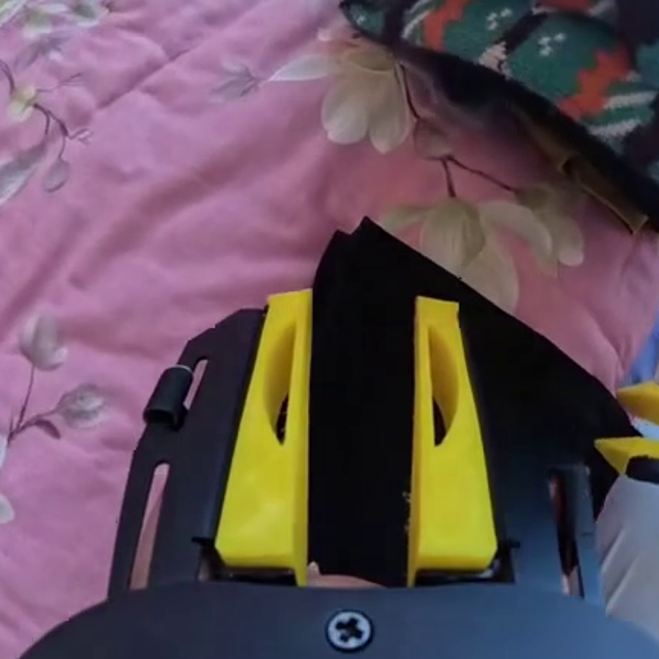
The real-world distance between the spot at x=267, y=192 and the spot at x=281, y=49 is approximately 12.4 cm.
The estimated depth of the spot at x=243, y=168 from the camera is 25.8 cm.
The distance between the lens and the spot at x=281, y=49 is 27.9 cm.
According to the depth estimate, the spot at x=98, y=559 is 21.3 cm from the camera.
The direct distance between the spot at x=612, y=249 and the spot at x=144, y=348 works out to 34.3 cm.
